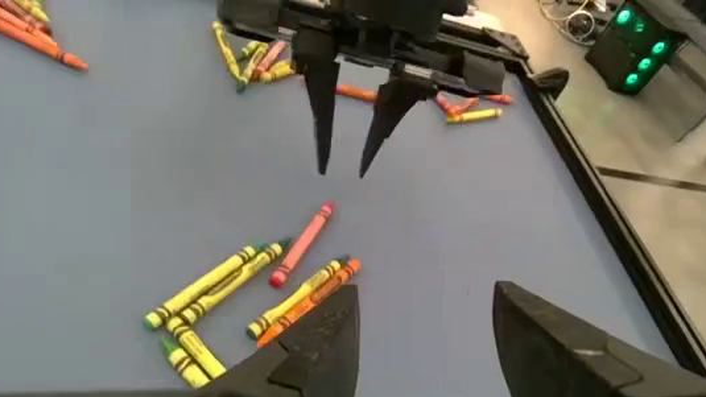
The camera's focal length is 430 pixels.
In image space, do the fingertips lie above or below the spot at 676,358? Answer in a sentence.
The fingertips appear above the spot at 676,358 in the photo.
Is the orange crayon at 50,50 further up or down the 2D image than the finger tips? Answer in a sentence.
In the 2D image, the orange crayon at 50,50 appears further up.
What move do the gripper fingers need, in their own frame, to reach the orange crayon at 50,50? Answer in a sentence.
Along the gripper's own axes, the orange crayon at 50,50 is offset from the fingertips by 27.9 cm left, 7.5 cm up and 27.8 cm forward.
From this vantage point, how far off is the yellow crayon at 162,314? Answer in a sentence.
By my estimate, the yellow crayon at 162,314 is 24.2 cm from the camera.
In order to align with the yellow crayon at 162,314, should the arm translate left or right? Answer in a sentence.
To center on the yellow crayon at 162,314, the arm must translate left.
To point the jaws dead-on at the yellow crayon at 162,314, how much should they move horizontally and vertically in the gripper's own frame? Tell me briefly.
Move the gripper 13.5 cm left and 7.1 cm down.
